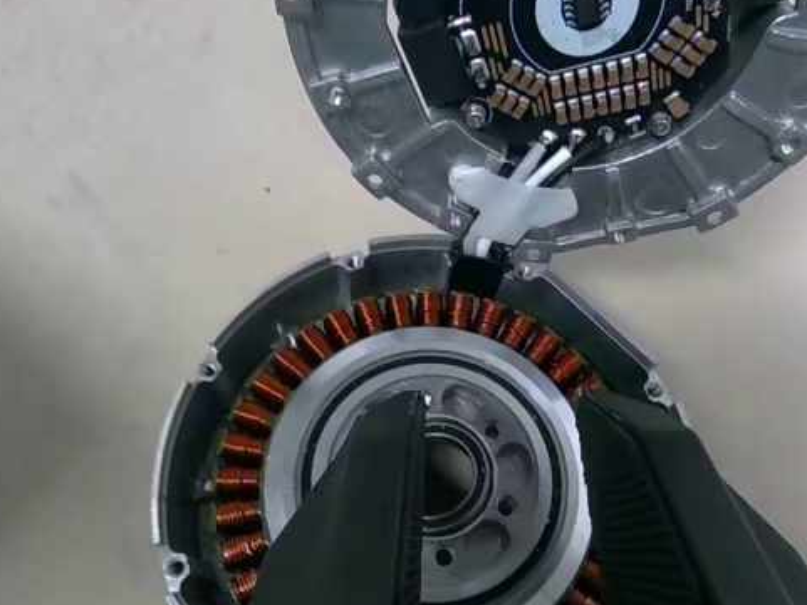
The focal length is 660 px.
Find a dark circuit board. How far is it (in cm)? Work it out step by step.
Position in the image: (581, 10)
Edges: (401, 41), (728, 41)
Size in the image = 728 − 401 = 327 px
Real size ≈ 5.2 cm
Depth = focal length × real size ÷ size in the image = 660 × 5.2 ÷ 327 = 10.5 cm
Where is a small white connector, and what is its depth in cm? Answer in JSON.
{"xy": [510, 205], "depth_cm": 12.2}
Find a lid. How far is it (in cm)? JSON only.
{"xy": [599, 71], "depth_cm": 10.9}
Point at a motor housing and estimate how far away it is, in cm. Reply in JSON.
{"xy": [475, 582], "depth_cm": 11.0}
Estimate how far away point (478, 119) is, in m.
0.115
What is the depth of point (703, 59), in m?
0.106
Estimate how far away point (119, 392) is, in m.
0.142
